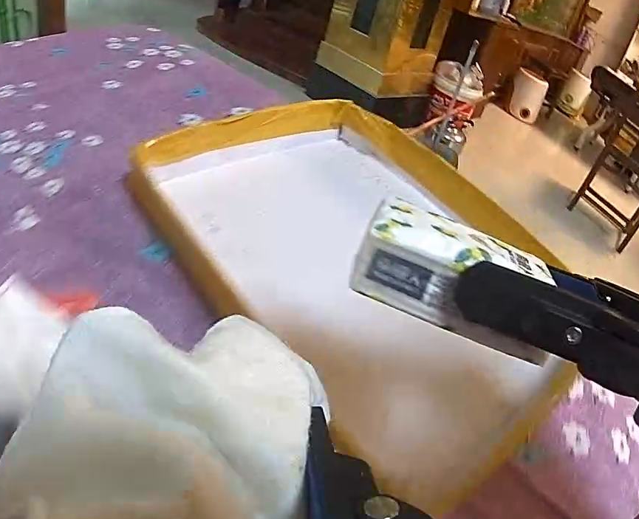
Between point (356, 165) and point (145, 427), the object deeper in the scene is point (356, 165).
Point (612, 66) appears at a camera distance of 391.7 centimeters.
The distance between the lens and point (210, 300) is 26.4 centimeters.
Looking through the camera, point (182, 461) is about 7.8 centimeters away.
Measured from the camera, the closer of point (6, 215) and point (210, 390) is point (210, 390).
